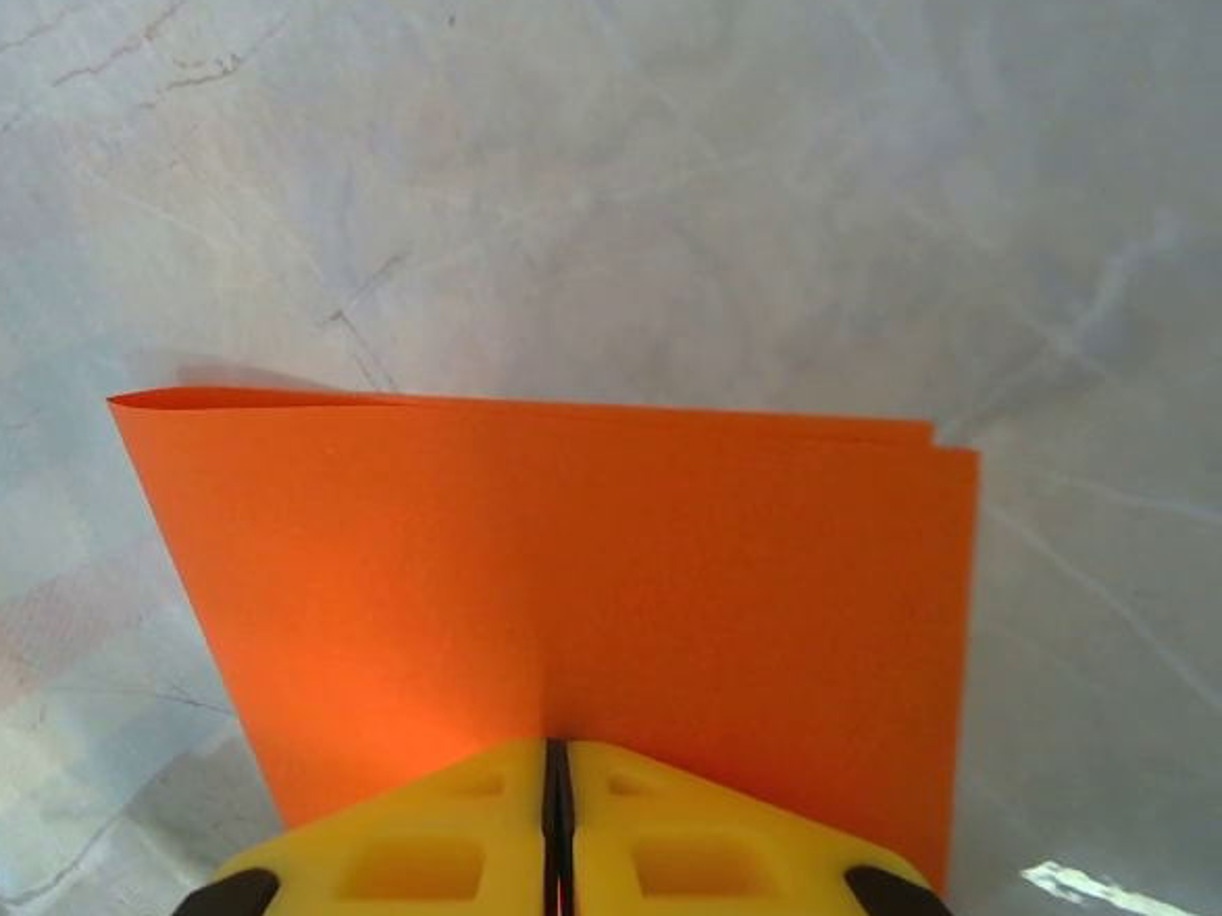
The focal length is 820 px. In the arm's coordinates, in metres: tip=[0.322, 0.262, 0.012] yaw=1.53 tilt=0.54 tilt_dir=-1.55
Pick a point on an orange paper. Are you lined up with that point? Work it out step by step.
Orange paper: pixel (427, 579)
Going straight down, the gripper lands at: (565, 773)
Offset right in the picture ≈ -0.015 m
Offset up in the picture ≈ 0.023 m
Picture right, in the arm's axes = (cos(yaw), sin(yaw)) = (cos(1.53), sin(1.53)) = (0.041, 0.999)
Picture up, in the arm's axes = (-sin(yaw), cos(yaw)) = (-0.999, 0.041)
Move = offset right × picture right + offset up × picture up = -0.015 × (0.041, 0.999) + 0.023 × (-0.999, 0.041) = (-0.024, -0.014) m
Goal = tip + move = (0.322, 0.262) + (-0.024, -0.014) = (0.298, 0.248) m
Length of the move = √((-0.024)² + (-0.014)²) = 0.028 m
Lined up (within 0.02 m)? 0.028 ≥ 0.02, so no
